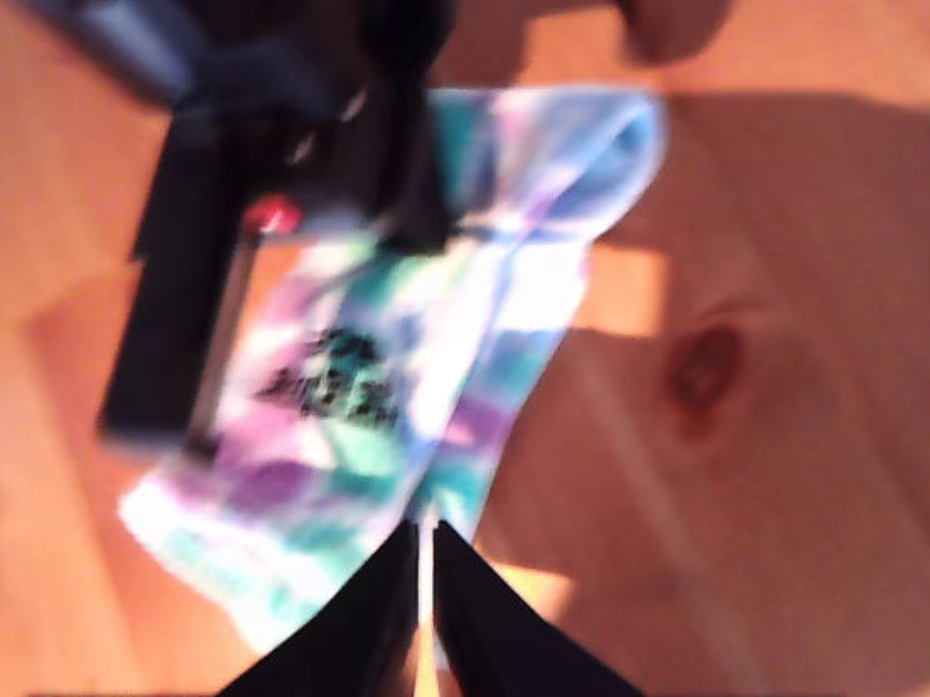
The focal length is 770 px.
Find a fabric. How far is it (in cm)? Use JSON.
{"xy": [380, 378], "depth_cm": 21.1}
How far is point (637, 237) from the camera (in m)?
0.21
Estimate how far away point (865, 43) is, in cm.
18.8
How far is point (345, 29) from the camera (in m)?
0.13
